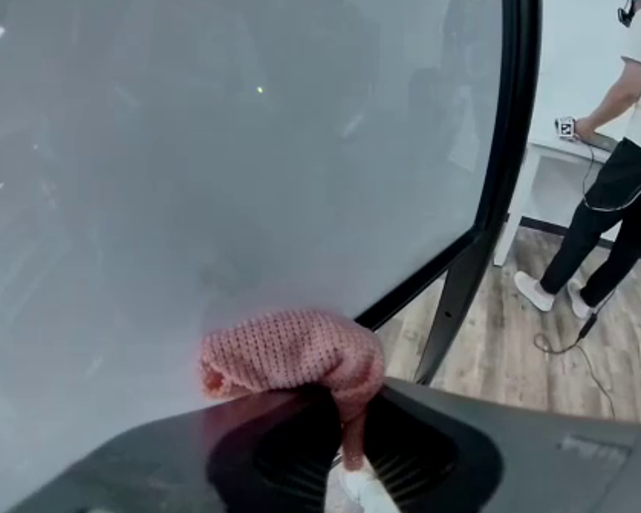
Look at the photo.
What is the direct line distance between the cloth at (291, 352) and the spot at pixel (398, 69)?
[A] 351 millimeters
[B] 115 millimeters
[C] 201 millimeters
B
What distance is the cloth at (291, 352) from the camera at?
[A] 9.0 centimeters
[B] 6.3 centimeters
A
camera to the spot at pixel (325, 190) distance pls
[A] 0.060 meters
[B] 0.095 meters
B
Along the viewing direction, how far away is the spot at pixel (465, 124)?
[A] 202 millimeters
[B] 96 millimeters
B
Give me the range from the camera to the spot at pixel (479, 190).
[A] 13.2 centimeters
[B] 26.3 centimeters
A
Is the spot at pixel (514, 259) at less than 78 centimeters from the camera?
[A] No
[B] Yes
A
